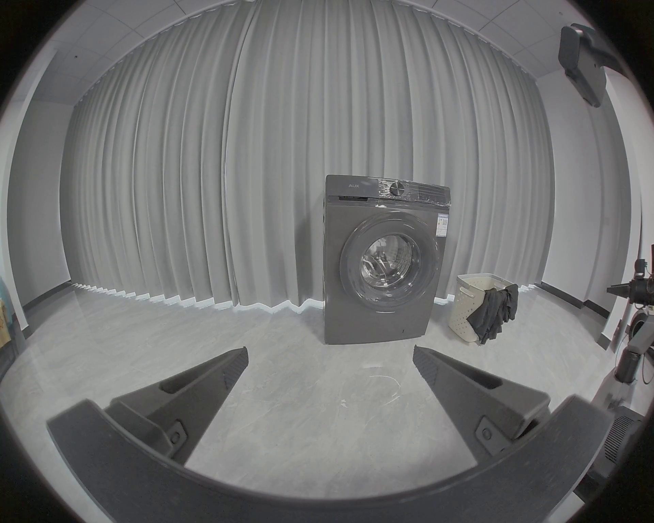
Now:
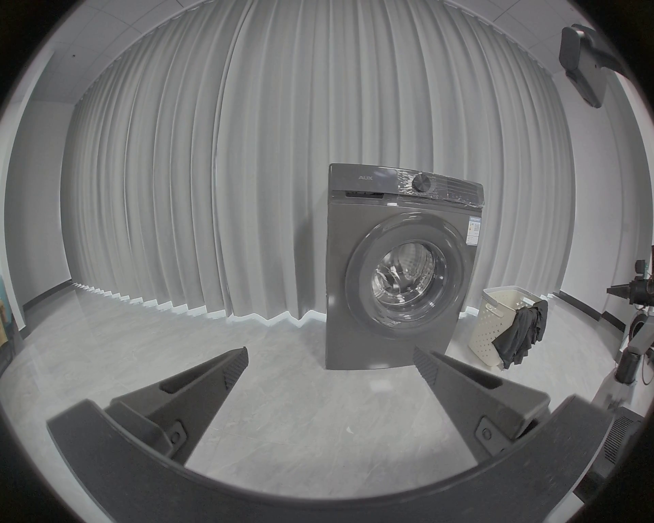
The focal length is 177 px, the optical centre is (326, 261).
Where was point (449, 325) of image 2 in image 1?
[427, 304]
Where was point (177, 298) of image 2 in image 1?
[186, 292]
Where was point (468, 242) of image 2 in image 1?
[438, 234]
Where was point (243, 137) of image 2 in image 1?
[249, 146]
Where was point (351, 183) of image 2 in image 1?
[342, 190]
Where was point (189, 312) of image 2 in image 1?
[197, 304]
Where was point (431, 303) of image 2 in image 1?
[410, 284]
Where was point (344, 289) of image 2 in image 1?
[338, 277]
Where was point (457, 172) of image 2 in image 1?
[435, 175]
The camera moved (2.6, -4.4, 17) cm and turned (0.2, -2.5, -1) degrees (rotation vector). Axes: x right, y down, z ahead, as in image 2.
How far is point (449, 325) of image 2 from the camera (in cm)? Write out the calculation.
Match in image 1: (427, 304)
Lens distortion: too large to triangulate
Estimated depth ≈ 67.4 cm
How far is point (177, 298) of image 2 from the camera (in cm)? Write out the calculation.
Match in image 1: (186, 292)
Lens distortion: too large to triangulate
Estimated depth ≈ 110.8 cm
